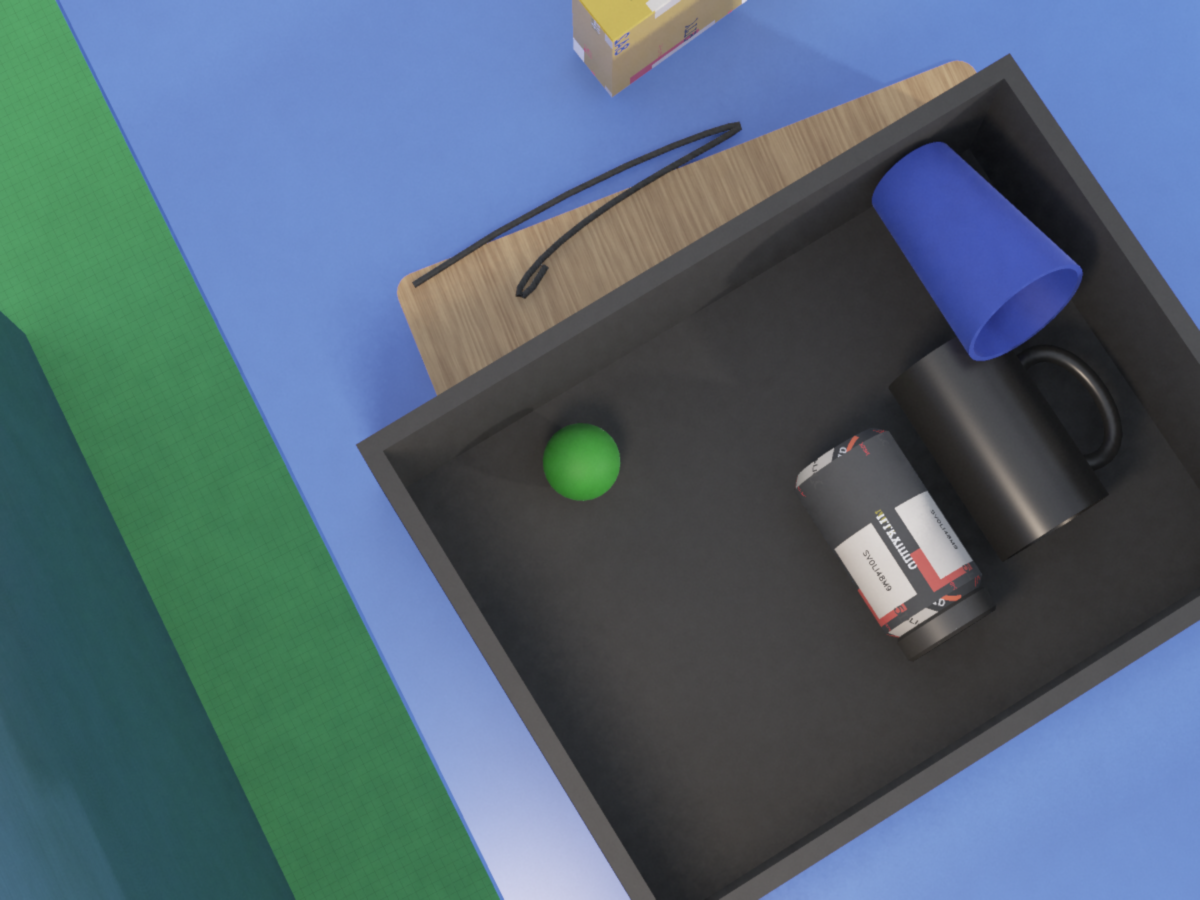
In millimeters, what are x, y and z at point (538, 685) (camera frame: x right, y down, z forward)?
(-34, 130, 1243)

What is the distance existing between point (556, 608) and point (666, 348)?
0.526ft

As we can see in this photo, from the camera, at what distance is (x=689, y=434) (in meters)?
1.268

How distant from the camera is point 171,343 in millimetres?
2155

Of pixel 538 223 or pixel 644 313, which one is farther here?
pixel 538 223

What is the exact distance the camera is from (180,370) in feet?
7.054

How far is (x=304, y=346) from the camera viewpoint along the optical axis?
1.283 meters

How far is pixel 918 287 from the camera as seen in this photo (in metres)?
1.284

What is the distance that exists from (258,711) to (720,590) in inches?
36.86

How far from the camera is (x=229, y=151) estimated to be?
4.280ft

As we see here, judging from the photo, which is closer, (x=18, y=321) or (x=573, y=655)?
(x=573, y=655)

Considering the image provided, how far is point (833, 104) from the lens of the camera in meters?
1.309

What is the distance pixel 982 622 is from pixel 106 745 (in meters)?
0.624

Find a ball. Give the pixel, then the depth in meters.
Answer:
(581, 461), 1.223 meters

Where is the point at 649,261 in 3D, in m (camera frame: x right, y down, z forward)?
(0.028, -0.108, 1.290)

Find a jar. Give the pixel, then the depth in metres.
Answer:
(894, 542), 1.196 metres

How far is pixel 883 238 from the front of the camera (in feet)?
4.230

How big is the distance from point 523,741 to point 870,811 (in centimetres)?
21.8

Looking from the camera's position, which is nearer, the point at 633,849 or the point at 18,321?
the point at 633,849
